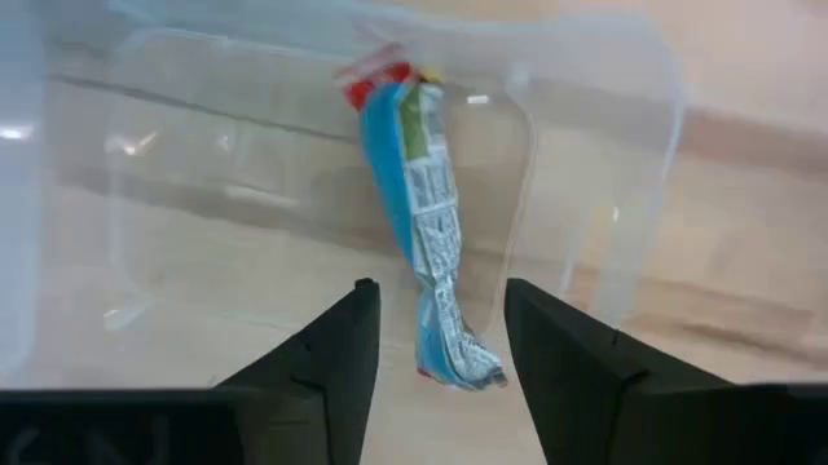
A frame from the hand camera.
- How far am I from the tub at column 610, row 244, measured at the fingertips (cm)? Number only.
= 11.0
